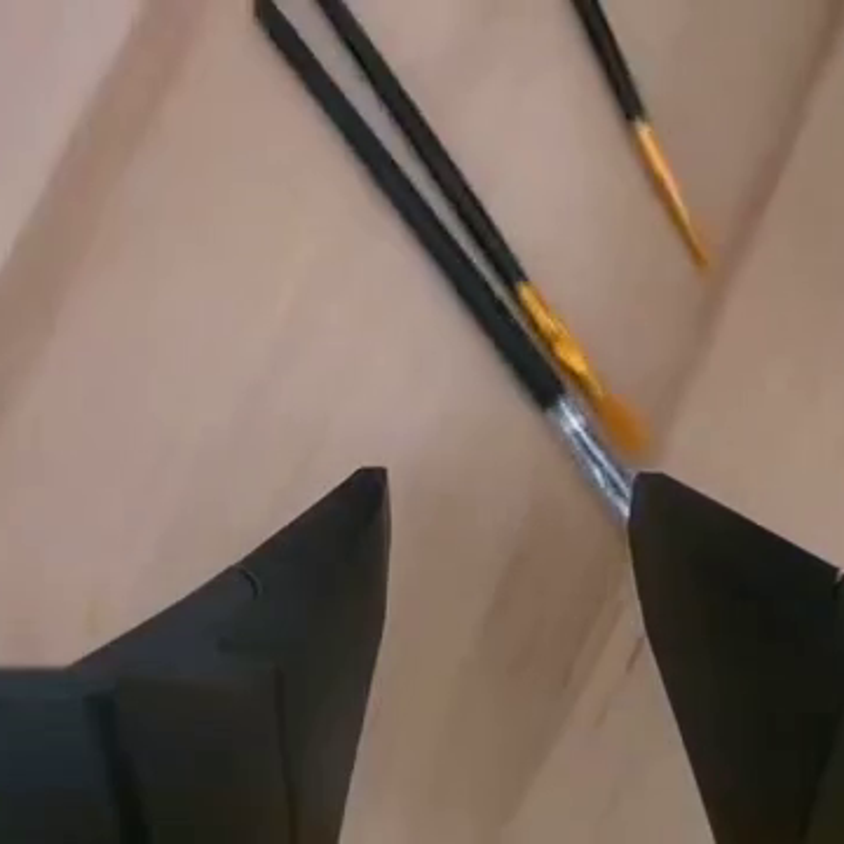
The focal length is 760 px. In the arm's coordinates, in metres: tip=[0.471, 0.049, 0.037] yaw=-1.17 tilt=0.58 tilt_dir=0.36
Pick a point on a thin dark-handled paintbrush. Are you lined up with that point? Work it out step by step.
Thin dark-handled paintbrush: pixel (610, 477)
Spot straight below the gripper: (497, 567)
Error right in the picture ≈ 0.024 m
Error up in the picture ≈ 0.018 m
Picture right, in the arm's axes = (cos(yaw), sin(yaw)) = (cos(-1.17), sin(-1.17)) = (0.390, -0.921)
Picture up, in the arm's axes = (-sin(yaw), cos(yaw)) = (0.921, 0.390)
Move = error right * picture right + error up * picture up = 0.024 * (0.390, -0.921) + 0.018 * (0.921, 0.390) = (0.026, -0.015) m
Goal = tip + move = (0.471, 0.049) + (0.026, -0.015) = (0.497, 0.034) m
Length of the move = sqrt(0.026^2 + (-0.015)^2) = 0.030 m
Lined up (within 0.02 m)? 0.030 >= 0.02, so no
